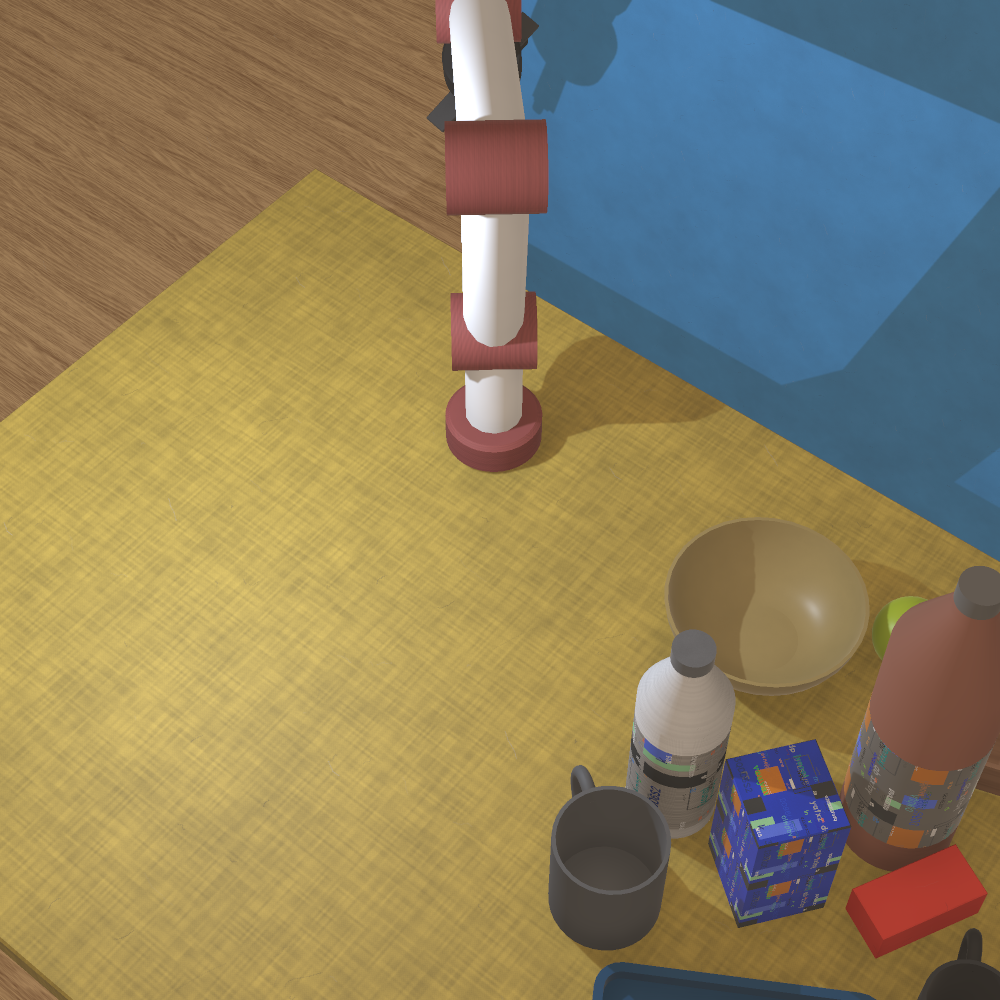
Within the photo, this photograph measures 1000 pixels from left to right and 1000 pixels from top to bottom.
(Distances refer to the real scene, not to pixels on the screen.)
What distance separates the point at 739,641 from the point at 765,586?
2.21 inches

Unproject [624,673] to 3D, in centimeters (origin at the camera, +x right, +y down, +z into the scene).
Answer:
(9.9, 13.8, 144.4)

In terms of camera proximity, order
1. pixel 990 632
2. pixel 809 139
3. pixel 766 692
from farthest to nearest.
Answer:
pixel 809 139 > pixel 766 692 > pixel 990 632

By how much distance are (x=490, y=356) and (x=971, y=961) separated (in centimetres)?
58.6

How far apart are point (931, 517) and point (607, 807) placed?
754 mm

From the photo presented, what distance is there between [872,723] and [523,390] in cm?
47.9

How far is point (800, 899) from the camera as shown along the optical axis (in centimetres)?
130.0

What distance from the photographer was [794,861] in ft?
4.08

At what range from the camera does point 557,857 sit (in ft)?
4.09

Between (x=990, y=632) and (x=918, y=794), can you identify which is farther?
(x=918, y=794)

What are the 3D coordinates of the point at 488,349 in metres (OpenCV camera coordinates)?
(-0.009, -0.121, 1.454)

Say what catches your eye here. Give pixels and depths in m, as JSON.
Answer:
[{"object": "mug", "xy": [964, 975], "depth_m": 1.233}, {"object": "box", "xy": [777, 832], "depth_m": 1.217}]

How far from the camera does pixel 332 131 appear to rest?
2.73 metres

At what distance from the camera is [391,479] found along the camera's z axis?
5.122 feet

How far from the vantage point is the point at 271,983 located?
4.228 ft

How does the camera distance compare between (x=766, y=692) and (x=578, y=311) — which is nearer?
(x=766, y=692)

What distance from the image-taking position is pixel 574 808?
4.205 ft

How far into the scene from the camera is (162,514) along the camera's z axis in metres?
1.54
